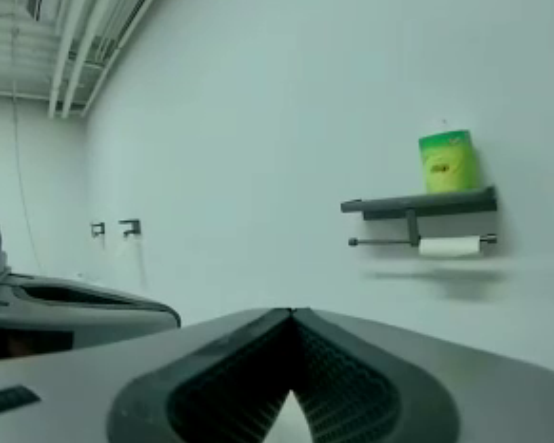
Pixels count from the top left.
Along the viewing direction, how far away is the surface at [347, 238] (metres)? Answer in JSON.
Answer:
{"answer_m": 0.677}
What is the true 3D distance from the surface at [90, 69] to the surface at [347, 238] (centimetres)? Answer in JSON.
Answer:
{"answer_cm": 291.5}
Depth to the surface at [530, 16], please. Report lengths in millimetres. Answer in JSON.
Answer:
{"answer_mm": 320}
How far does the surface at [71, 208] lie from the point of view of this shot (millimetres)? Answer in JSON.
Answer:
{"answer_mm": 2756}
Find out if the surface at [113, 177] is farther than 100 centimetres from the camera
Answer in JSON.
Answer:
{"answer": true}
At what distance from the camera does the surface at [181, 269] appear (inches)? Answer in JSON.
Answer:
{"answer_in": 50.8}
